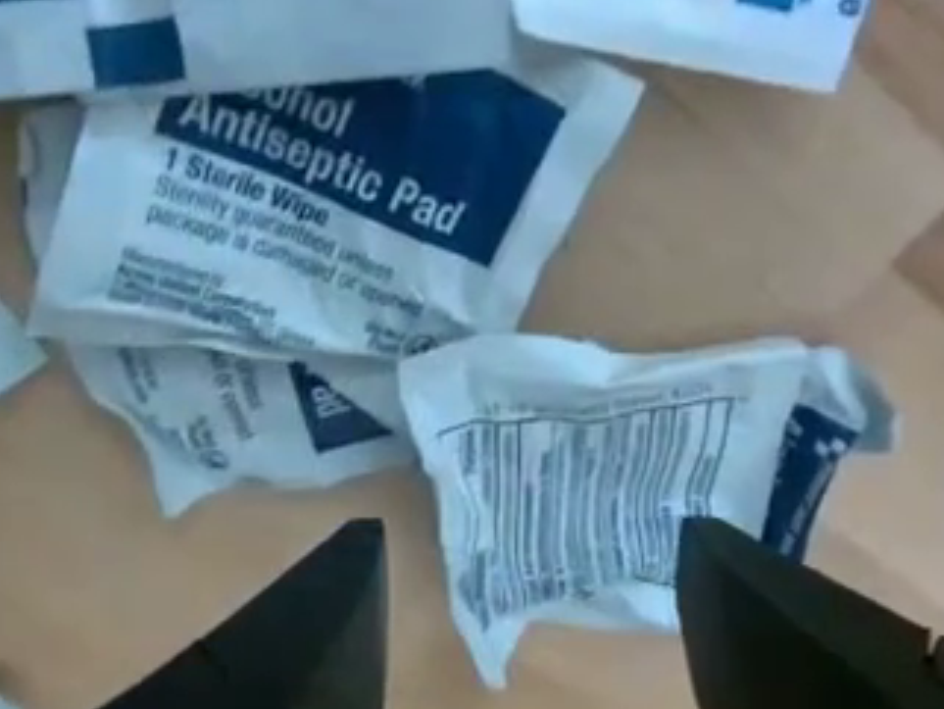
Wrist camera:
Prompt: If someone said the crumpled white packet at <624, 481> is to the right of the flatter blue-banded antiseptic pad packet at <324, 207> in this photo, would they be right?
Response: yes

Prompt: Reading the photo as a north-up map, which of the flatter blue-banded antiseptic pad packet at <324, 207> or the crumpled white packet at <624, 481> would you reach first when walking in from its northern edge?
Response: the flatter blue-banded antiseptic pad packet

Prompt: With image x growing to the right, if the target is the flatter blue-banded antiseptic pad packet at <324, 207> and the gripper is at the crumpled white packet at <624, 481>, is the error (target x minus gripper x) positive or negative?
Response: negative

